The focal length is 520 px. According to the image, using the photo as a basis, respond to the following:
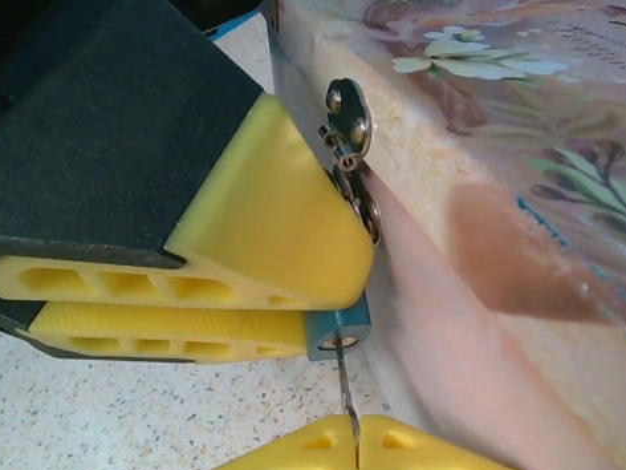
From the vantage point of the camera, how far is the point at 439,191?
75 millimetres

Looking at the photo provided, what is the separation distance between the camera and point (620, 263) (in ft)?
0.167

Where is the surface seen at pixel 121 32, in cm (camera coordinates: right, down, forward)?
(-3.0, -3.2, 8.5)

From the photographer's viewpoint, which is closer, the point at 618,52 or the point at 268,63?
the point at 618,52

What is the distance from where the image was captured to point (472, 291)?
71 millimetres

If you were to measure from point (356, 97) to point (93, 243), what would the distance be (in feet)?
0.173

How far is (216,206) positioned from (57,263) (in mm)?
23

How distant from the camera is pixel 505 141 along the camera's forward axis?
7.1 cm

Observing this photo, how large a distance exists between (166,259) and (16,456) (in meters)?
0.251

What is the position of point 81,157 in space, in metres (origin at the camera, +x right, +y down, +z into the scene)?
(-0.031, -0.011, 0.073)

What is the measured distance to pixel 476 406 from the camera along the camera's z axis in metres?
0.083

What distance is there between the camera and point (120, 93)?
0.080 m

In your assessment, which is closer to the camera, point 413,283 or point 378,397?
point 413,283

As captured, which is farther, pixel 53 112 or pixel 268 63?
pixel 268 63

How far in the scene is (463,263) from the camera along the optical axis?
72mm

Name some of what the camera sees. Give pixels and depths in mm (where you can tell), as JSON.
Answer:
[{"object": "padlock", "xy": [338, 335], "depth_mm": 104}, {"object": "key", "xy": [346, 393]}]

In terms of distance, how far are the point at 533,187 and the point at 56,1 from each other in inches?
3.34

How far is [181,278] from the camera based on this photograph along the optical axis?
0.285 feet
